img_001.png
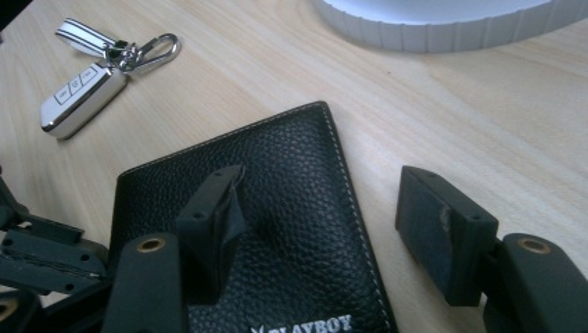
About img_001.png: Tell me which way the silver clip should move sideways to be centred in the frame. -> right
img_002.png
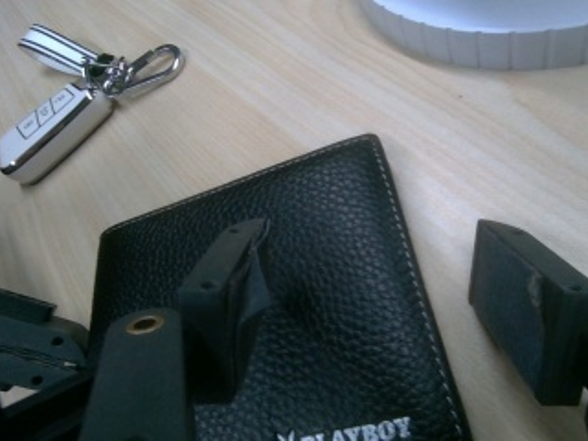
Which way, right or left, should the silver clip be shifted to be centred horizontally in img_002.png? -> right
